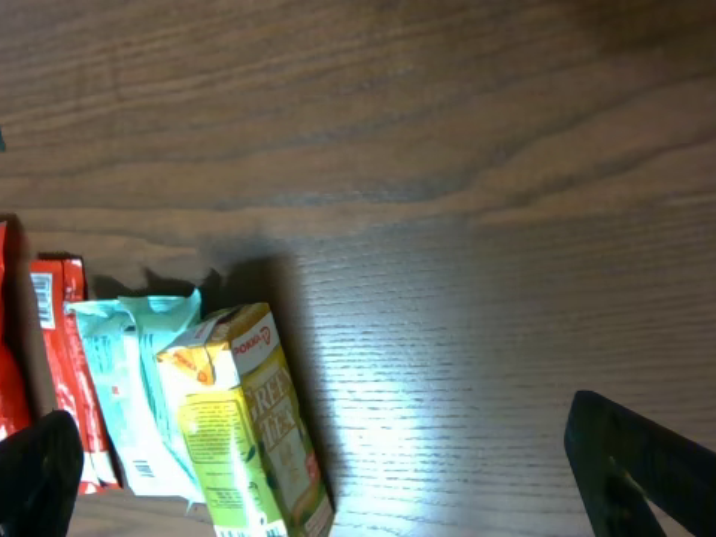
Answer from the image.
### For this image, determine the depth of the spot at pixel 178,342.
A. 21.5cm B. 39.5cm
A

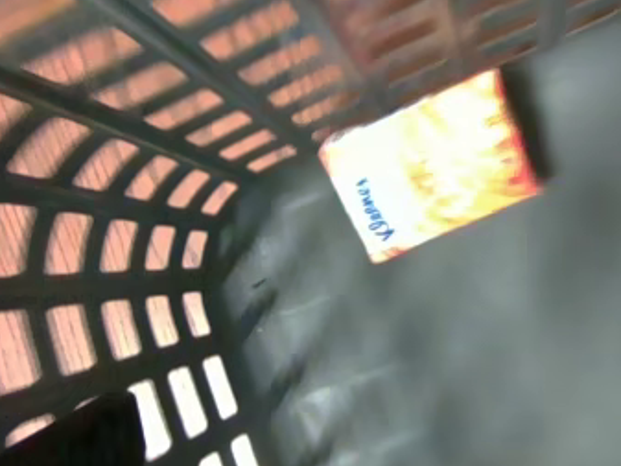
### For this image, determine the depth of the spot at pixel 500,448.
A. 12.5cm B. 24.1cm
B

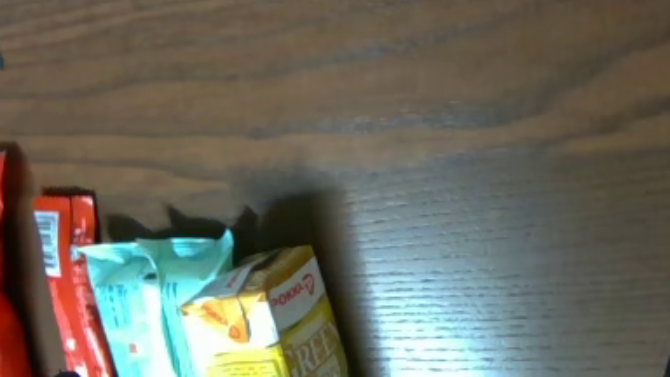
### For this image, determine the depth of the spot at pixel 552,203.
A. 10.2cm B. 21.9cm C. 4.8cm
B

